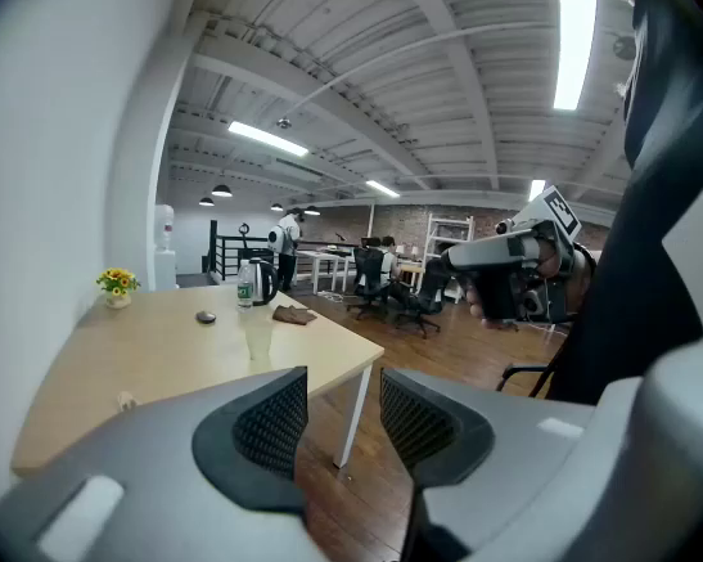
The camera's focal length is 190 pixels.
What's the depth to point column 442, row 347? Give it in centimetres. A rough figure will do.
222 centimetres
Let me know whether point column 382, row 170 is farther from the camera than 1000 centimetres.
no
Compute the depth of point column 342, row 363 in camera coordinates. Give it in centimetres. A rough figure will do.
55 centimetres
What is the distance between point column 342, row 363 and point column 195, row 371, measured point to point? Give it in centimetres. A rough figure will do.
40 centimetres
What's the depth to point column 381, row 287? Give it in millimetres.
2742 millimetres
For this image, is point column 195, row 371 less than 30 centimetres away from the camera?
no
